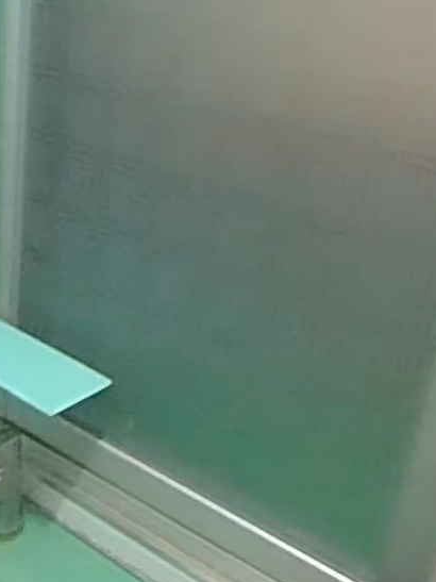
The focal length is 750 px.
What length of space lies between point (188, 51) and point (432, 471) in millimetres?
472

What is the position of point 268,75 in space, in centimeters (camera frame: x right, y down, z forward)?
(4.8, -20.7, 71.8)

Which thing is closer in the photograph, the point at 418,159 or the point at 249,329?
the point at 418,159

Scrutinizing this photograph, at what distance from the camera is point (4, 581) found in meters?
0.942

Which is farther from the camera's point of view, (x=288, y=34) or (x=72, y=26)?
(x=72, y=26)

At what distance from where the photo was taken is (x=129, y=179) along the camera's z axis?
0.833 meters

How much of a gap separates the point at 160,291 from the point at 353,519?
31.6 cm

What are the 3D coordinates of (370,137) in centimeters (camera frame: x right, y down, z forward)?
(13.8, -14.0, 68.9)

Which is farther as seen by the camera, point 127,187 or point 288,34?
point 127,187

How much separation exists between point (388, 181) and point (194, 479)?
16.53 inches

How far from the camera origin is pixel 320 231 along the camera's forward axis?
741 mm

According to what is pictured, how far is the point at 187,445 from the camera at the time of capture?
883 millimetres

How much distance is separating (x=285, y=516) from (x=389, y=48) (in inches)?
19.42

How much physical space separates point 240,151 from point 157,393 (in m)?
0.310

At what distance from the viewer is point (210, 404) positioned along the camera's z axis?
0.851 metres

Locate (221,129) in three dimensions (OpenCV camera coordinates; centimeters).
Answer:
(0.3, -16.4, 75.6)

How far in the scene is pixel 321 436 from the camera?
799mm

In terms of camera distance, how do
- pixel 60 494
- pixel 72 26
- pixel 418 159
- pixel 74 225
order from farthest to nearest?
pixel 60 494, pixel 74 225, pixel 72 26, pixel 418 159

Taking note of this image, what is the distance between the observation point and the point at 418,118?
0.660m

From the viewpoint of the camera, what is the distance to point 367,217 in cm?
71.2

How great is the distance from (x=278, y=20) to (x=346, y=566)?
549 millimetres

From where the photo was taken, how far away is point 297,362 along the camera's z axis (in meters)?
0.792

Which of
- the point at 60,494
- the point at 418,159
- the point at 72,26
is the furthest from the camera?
the point at 60,494
